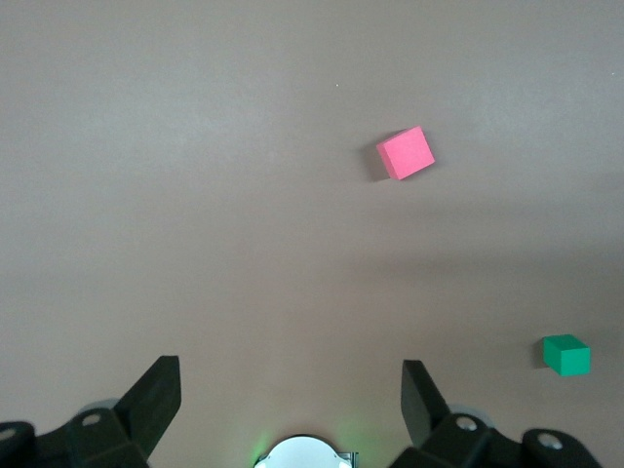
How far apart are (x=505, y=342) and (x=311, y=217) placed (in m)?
0.420

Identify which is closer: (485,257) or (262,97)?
(262,97)

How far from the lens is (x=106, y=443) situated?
9.4 cm

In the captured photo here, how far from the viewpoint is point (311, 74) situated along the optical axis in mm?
588

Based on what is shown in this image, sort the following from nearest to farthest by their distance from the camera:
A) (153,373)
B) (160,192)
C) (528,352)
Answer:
(153,373) < (160,192) < (528,352)

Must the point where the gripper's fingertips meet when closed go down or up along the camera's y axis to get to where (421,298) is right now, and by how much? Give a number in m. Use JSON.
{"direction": "down", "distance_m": 0.044}

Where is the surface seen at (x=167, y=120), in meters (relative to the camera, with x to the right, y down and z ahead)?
(-0.236, -0.188, 0.601)

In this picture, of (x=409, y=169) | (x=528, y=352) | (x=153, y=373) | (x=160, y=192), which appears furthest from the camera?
(x=528, y=352)

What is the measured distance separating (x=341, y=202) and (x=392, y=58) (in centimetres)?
23.7

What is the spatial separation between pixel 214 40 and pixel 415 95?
325 mm

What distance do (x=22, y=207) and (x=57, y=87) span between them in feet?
0.679

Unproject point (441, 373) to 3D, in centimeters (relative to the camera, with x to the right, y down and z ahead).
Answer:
(23.3, 25.0, 69.4)

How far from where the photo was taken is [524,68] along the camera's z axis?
0.588 m

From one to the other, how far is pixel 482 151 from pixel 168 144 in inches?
20.08

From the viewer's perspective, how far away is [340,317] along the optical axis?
67.0 cm

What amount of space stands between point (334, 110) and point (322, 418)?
21.89 inches

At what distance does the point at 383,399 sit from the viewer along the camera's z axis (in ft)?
2.309

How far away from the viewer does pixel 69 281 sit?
0.654m

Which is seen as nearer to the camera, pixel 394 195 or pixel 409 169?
pixel 409 169

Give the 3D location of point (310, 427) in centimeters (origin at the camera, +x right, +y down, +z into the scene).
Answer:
(-0.9, 36.0, 71.5)

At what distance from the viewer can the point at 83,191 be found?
2.042ft

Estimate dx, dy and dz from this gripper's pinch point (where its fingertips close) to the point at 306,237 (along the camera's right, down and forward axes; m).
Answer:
(-0.004, -0.064, 0.476)

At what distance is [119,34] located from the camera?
57.5 centimetres

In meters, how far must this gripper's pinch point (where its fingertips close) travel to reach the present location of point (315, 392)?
0.581

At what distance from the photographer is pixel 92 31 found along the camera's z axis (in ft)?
1.883

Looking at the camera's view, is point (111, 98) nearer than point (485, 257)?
Yes

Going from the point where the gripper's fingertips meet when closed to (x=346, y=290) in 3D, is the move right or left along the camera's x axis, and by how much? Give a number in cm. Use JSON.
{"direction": "right", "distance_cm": 6.5}
